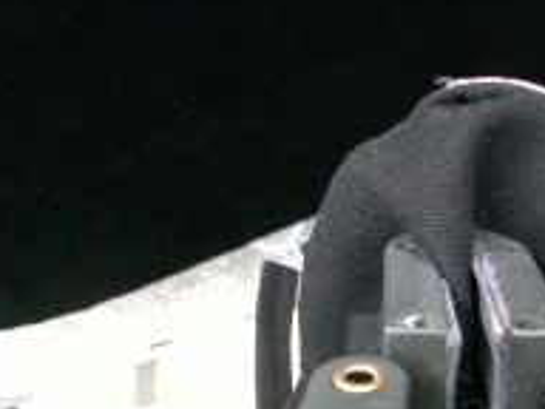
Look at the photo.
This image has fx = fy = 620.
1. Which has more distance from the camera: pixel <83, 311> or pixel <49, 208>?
It would be pixel <83, 311>.
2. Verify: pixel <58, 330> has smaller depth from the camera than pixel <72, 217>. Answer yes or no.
no
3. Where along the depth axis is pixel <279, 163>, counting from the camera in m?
Estimated at 1.20 meters.
